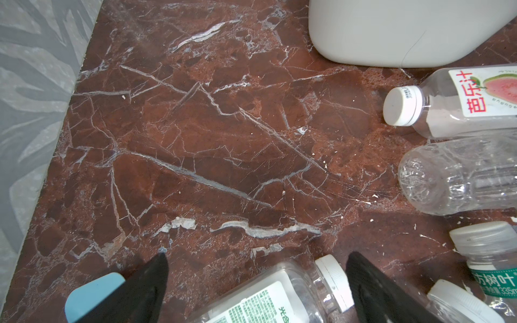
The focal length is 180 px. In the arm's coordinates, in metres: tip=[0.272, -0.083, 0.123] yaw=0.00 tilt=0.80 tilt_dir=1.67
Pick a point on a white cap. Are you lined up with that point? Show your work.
White cap: at (334, 276)
Spot straight below the gripper: (266, 245)
Offset right in the picture ≈ 0.059 m
Offset up in the picture ≈ -0.019 m
Picture right, in the arm's axes = (cos(yaw), sin(yaw)) = (cos(0.00), sin(0.00)) = (1.000, 0.000)
Picture up, in the arm's axes = (-sin(yaw), cos(yaw)) = (0.000, 1.000)
Move = offset right · picture right + offset up · picture up = 0.059 · (1.000, 0.000) + (-0.019) · (0.000, 1.000) = (0.059, -0.019) m
Goal = tip + move = (0.272, -0.083) + (0.059, -0.019) = (0.331, -0.102) m
Length of the move = √(0.059² + (-0.019)²) = 0.062 m
Lined up (within 0.02 m)? 0.062 ≥ 0.02, so no
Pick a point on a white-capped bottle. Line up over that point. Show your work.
White-capped bottle: at (289, 294)
Spot straight below the gripper: (266, 245)
Offset right in the picture ≈ 0.021 m
Offset up in the picture ≈ -0.032 m
Picture right, in the arm's axes = (cos(yaw), sin(yaw)) = (cos(0.00), sin(0.00)) = (1.000, 0.000)
Picture up, in the arm's axes = (-sin(yaw), cos(yaw)) = (0.000, 1.000)
Move = offset right · picture right + offset up · picture up = 0.021 · (1.000, 0.000) + (-0.032) · (0.000, 1.000) = (0.021, -0.032) m
Goal = tip + move = (0.272, -0.083) + (0.021, -0.032) = (0.293, -0.115) m
Length of the move = √(0.021² + (-0.032)²) = 0.038 m
Lined up already (within 0.02 m)? 0.038 ≥ 0.02, so no
